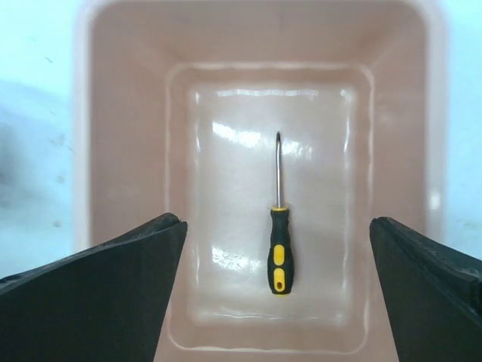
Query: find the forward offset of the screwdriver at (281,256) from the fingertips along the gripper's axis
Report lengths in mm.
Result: Close to 62 mm.
